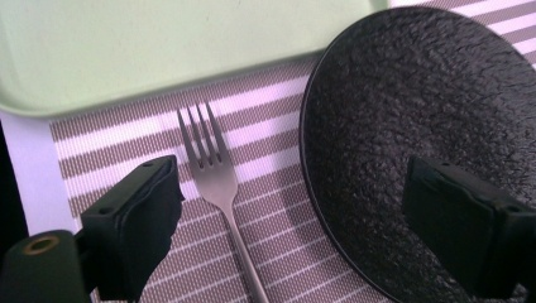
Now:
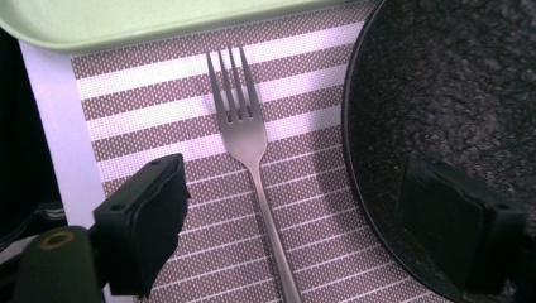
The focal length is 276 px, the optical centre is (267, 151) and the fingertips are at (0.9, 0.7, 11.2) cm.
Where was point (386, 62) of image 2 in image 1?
[332, 106]
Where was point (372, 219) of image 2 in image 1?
[339, 244]
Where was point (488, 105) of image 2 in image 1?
[422, 134]
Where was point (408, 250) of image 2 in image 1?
[377, 270]
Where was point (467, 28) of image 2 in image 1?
[393, 75]
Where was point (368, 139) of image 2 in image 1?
[326, 172]
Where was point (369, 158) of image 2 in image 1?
[329, 188]
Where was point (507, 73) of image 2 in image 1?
[432, 108]
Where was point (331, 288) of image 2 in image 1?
out of view
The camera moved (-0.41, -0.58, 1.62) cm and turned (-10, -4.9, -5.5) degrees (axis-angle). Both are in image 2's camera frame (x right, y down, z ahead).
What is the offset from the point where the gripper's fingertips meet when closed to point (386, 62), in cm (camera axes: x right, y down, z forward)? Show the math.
In image 1: (332, 106)
Lens distortion: small
With the camera's turn undone = (332, 106) rotated by (10, 4.9, 5.5) degrees = (368, 61)
Shift in x = 368 - 386 = -18 px
Pixels from centre = 368 - 267 = 101 px
Depth = (focal length * move right - pixels from centre * move ahead) / shift = (276 * (-0.41) - 101 * 1.62) / (-18) = (-113.16 - 163.62) / (-18) = -276.78 / (-18) = 15.4 cm
Right of the camera = (x - centre x) * depth / focal length = (386 - 267) * 15.4 / 276 = 6.6 cm
Down from the camera = (y - centre y) * depth / focal length = (62 - 151) * 15.4 / 276 = -5.0 cm
From the fingertips = (right, down, depth) - fingertips = (6.6, -5.0, 15.4) - (0.9, 0.7, 11.2) = (5.7, -5.7, 4.2) cm
Between the fingers? no
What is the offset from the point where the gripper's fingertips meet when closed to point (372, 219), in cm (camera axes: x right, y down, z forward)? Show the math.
In image 1: (339, 244)
Lens distortion: small
With the camera's turn undone = (339, 244) rotated by (10, 4.9, 5.5) degrees = (354, 202)
Shift in x = 354 - 372 = -18 px
Pixels from centre = 354 - 267 = 87 px
Depth = (focal length * move right - pixels from centre * move ahead) / shift = (276 * (-0.41) - 87 * 1.62) / (-18) = (-113.16 - 140.94) / (-18) = -254.1 / (-18) = 14.1 cm
Right of the camera = (x - centre x) * depth / focal length = (372 - 267) * 14.1 / 276 = 5.4 cm
Down from the camera = (y - centre y) * depth / focal length = (219 - 151) * 14.1 / 276 = 3.5 cm
From the fingertips = (right, down, depth) - fingertips = (5.4, 3.5, 14.1) - (0.9, 0.7, 11.2) = (4.5, 2.8, 2.9) cm
Between the fingers? no
